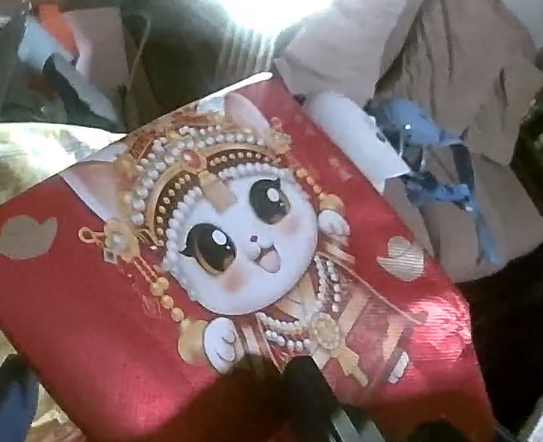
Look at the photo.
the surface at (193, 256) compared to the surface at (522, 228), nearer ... surface at (193, 256)
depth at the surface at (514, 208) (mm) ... 1622
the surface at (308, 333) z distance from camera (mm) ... 143
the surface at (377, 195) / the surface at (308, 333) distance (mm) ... 77
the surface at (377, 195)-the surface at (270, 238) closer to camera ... surface at (270, 238)
